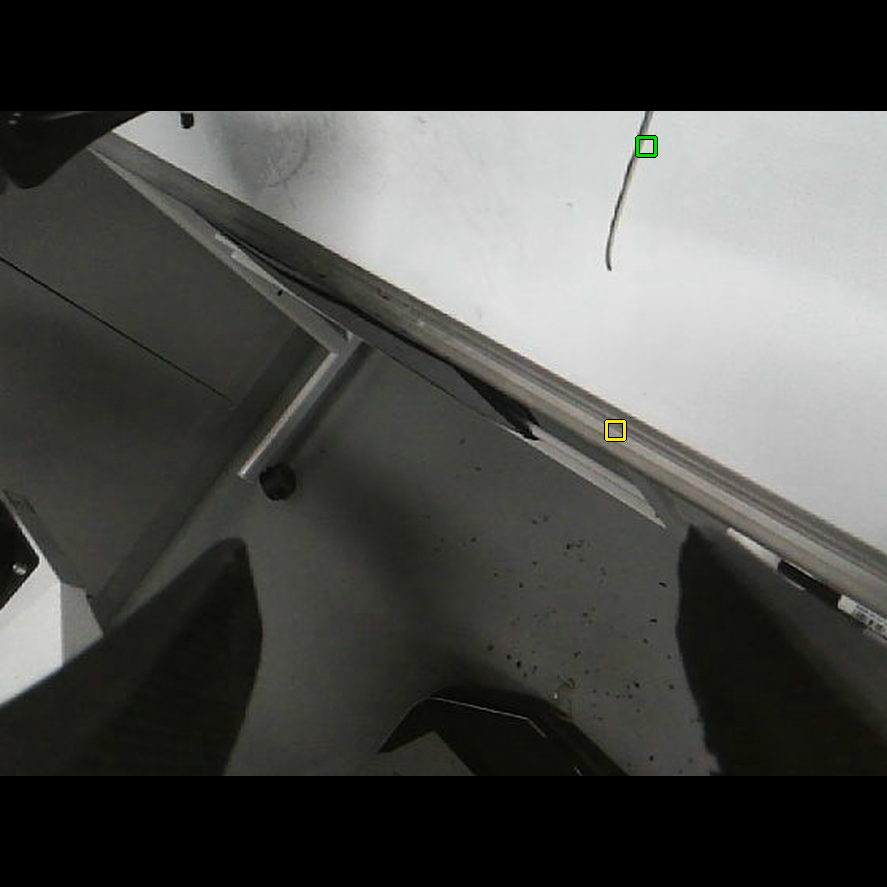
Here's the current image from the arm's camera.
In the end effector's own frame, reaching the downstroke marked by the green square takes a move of 5.8 centimeters to the right, 5.4 centimeters up and 15.1 centimeters forward.
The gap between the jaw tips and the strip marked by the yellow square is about 18.2 centimeters.
